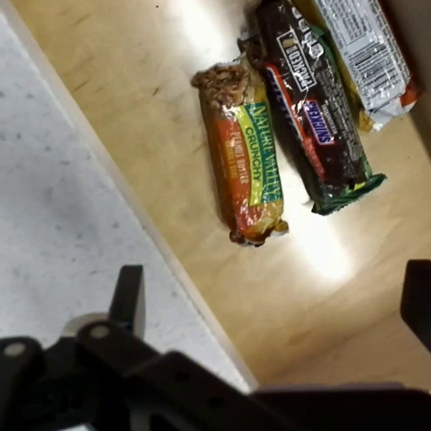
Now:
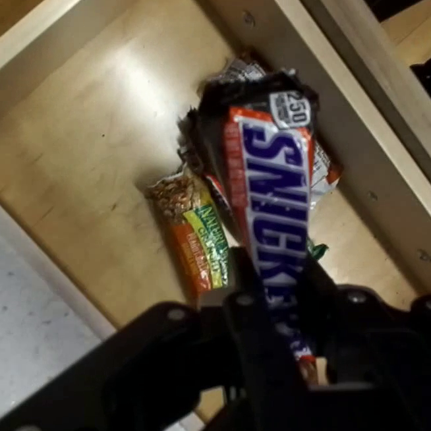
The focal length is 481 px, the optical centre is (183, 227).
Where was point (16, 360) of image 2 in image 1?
[22, 205]
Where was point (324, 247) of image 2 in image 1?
[380, 178]
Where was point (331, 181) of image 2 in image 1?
[405, 103]
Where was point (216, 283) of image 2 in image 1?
[255, 193]
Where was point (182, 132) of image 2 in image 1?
[245, 16]
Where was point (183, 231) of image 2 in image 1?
[228, 128]
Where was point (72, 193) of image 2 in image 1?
[113, 67]
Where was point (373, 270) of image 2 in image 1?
[430, 216]
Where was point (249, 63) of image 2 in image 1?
out of view
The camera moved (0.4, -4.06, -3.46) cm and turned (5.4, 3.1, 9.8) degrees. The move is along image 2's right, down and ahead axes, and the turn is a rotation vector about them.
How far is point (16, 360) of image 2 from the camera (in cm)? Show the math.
Match in image 1: (22, 205)
Lens distortion: small
With the camera's turn undone = (22, 205) rotated by (-5.4, -3.1, -9.8) degrees = (-5, 281)
Shift in y = 281 - 360 = -79 px
Pixels from centre = 281 - 227 = 54 px
Depth = (focal length · move down - pixels from centre · move ahead) / shift = (481 · (-4.06) - 54 · (-3.46)) / (-79) = (-1952.86 - (-186.84)) / (-79) = -1766.02 / (-79) = 22.4 cm
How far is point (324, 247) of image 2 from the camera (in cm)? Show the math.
Match in image 1: (380, 178)
Lens distortion: small
With the camera's turn undone = (380, 178) rotated by (-5.4, -3.1, -9.8) degrees = (342, 194)
Shift in y = 194 - 247 = -53 px
Pixels from centre = 194 - 227 = -33 px
Depth = (focal length · move down - pixels from centre · move ahead) / shift = (481 · (-4.06) - (-33) · (-3.46)) / (-53) = (-1952.86 - 114.18) / (-53) = -2067.04 / (-53) = 39.0 cm
